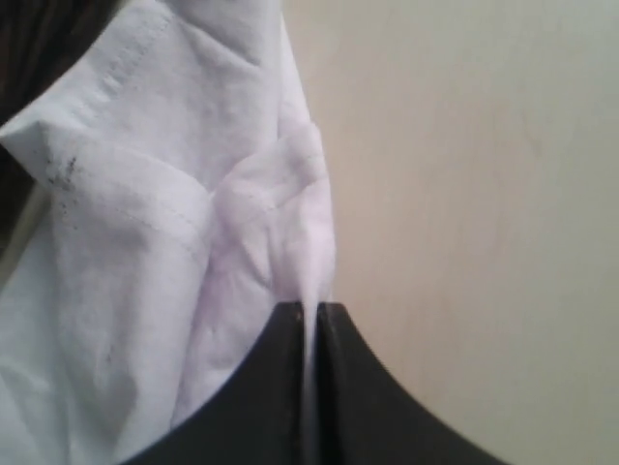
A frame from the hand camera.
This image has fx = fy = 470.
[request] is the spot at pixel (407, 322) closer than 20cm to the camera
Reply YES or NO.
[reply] YES
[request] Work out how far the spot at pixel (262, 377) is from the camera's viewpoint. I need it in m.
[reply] about 0.082m
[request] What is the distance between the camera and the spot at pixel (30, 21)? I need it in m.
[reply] about 0.196m
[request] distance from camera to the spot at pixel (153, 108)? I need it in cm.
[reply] about 17.5cm
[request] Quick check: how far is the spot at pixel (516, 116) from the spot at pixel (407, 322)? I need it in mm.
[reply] about 75mm
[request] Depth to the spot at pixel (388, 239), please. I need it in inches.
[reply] about 6.3in
